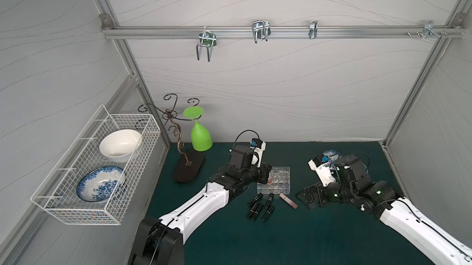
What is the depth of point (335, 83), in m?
1.021
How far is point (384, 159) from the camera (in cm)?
118.7
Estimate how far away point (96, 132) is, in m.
0.712
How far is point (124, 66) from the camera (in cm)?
90.3
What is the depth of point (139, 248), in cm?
45.7
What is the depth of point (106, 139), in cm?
71.7
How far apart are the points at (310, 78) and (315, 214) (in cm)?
58.1
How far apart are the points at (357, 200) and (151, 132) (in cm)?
66.2
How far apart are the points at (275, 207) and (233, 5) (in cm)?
76.8
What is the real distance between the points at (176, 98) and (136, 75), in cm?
18.1
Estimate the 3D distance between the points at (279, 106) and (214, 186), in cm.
64.4
